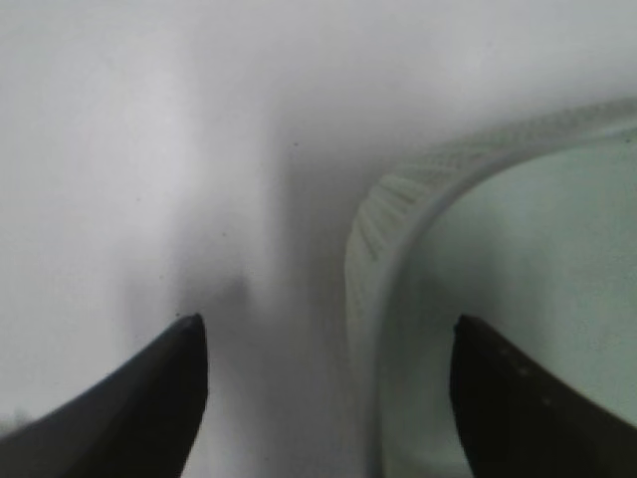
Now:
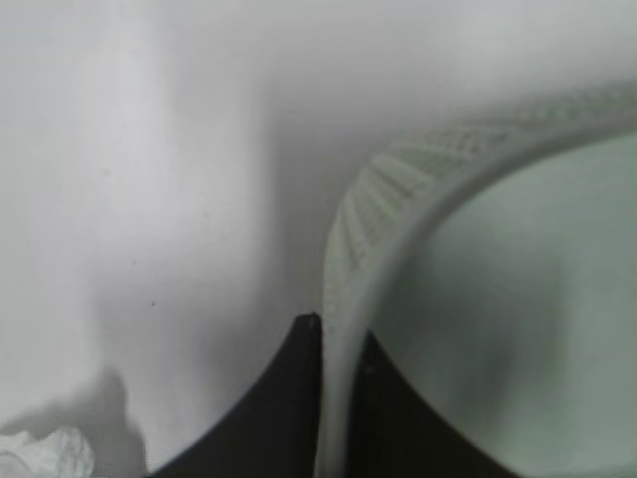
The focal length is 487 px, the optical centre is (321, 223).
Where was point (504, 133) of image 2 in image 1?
[480, 158]
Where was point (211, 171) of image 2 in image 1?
[227, 195]
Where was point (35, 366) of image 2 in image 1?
[73, 370]
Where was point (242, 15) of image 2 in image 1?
[253, 64]
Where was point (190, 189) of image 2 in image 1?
[209, 211]
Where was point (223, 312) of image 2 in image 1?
[238, 319]
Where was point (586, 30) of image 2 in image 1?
[548, 68]
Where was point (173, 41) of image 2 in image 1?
[196, 87]
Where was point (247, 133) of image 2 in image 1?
[258, 162]
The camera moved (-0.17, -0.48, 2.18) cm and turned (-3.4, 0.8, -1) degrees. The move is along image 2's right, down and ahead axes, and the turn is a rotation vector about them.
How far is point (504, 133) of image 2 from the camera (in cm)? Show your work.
Match in image 1: (480, 158)
Lens distortion: small
Corrected for the turn = (480, 158) rotated by (3.4, -0.8, 1) degrees = (475, 131)
Shift in x = 475 − 504 = -29 px
Pixels from centre = 475 − 321 = 154 px
Depth = (focal length × move right − pixels from centre × move ahead) ÷ shift = (487 × (-0.17) − 154 × 2.18) ÷ (-29) = (-82.79 − 335.72) ÷ (-29) = -418.51 ÷ (-29) = 14.4 cm
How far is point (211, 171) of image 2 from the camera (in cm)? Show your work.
Match in image 1: (227, 195)
Lens distortion: small
Corrected for the turn = (227, 195) rotated by (3.4, -0.8, 1) degrees = (220, 164)
Shift in x = 220 − 211 = 9 px, too small to triangulate
Estimated depth ≈ 14.4 cm
